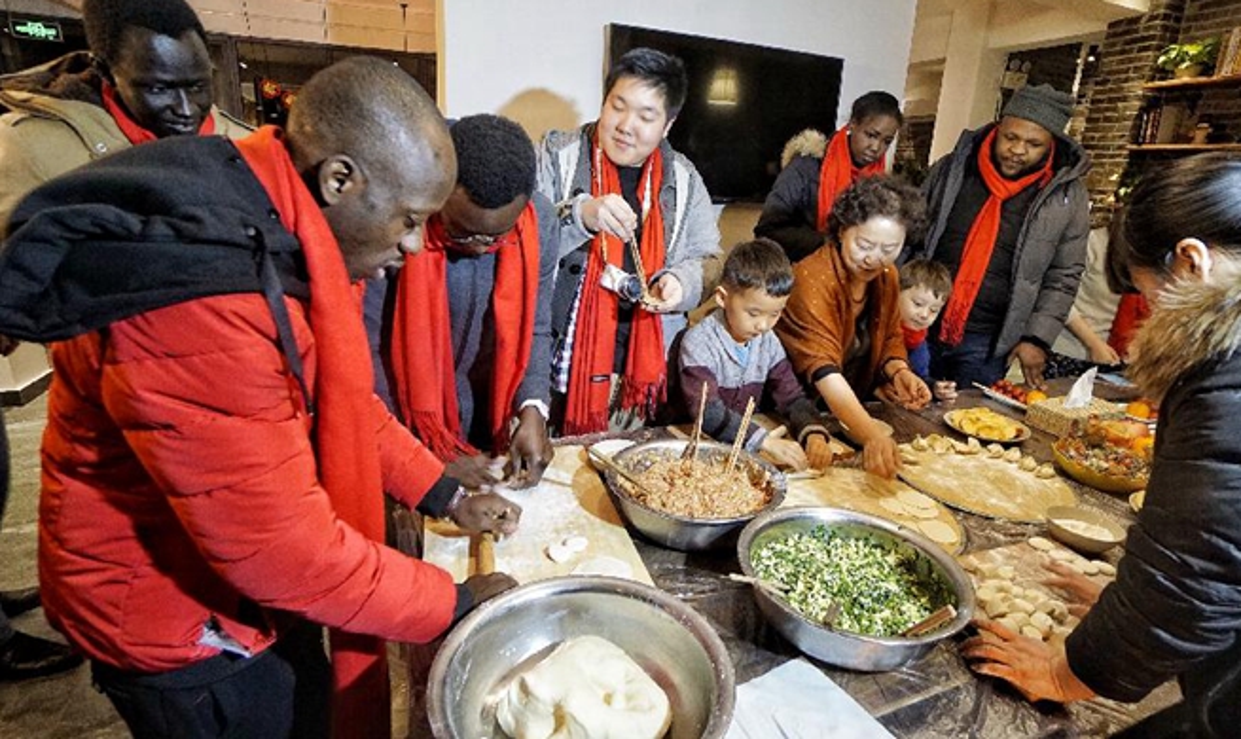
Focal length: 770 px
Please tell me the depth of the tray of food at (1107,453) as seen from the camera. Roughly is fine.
About 177 cm
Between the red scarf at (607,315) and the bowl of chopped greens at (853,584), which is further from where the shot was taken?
The red scarf
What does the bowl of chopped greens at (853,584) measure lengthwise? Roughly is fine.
About 38 cm
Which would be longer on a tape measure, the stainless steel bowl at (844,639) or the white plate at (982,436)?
The stainless steel bowl
